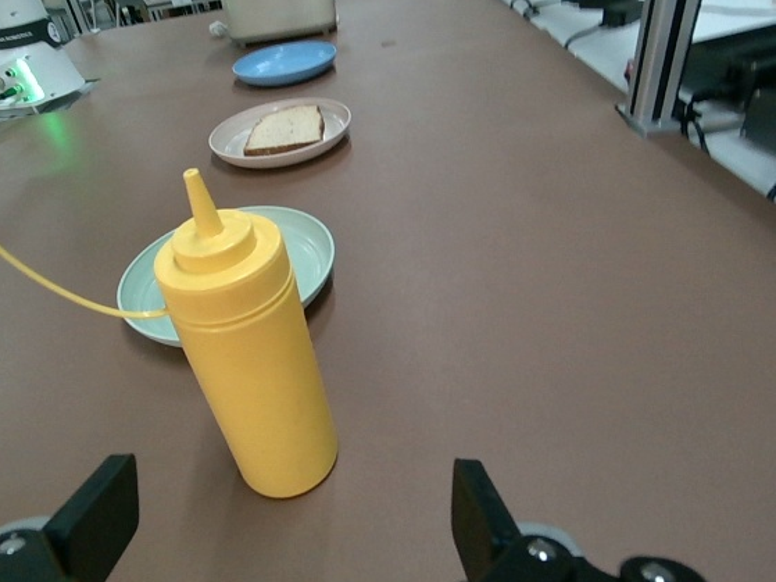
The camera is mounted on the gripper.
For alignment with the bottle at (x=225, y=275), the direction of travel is left.
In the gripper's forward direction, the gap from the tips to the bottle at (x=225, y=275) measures seven centimetres.
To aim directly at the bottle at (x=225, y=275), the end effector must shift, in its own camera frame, up.
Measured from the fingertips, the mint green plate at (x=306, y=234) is thirty-eight centimetres away.
